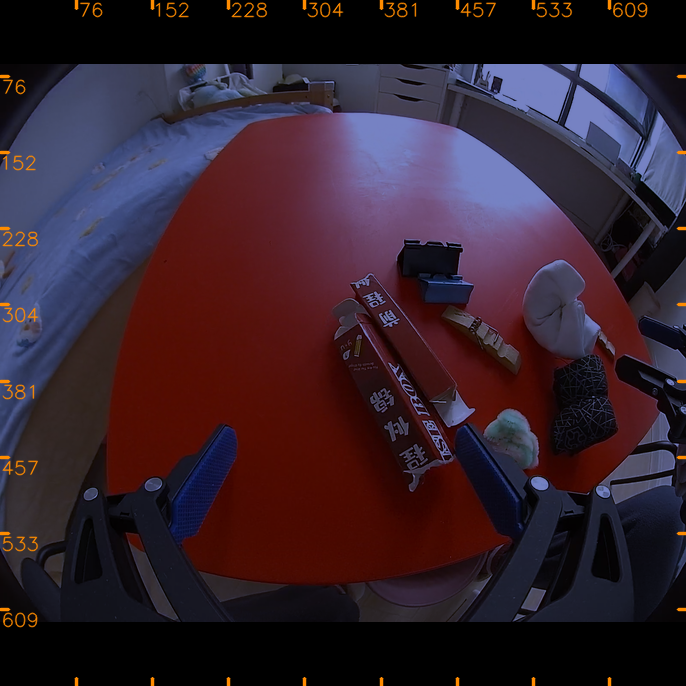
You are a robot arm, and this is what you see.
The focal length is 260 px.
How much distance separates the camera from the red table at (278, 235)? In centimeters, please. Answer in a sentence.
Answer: From where the picture was taken, the red table at (278, 235) is about 18.1 cm away.
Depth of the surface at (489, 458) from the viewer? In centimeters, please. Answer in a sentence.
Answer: The range from the camera to the surface at (489, 458) is 8.1 cm.
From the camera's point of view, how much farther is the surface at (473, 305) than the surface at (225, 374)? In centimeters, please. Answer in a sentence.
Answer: The range offset of the surface at (473, 305) beyond the surface at (225, 374) is 2.8 cm.
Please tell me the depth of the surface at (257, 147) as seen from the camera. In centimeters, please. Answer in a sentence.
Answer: From the lens, the surface at (257, 147) is about 29.1 cm away.
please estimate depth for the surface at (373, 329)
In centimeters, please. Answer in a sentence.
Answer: The surface at (373, 329) is at a depth of 13.1 cm.
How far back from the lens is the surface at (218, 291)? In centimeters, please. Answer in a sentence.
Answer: The distance from the camera to the surface at (218, 291) is 15.5 cm.
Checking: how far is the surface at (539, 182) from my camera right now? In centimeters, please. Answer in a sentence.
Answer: Seen from the camera, the surface at (539, 182) lies at a depth of 117.0 cm.
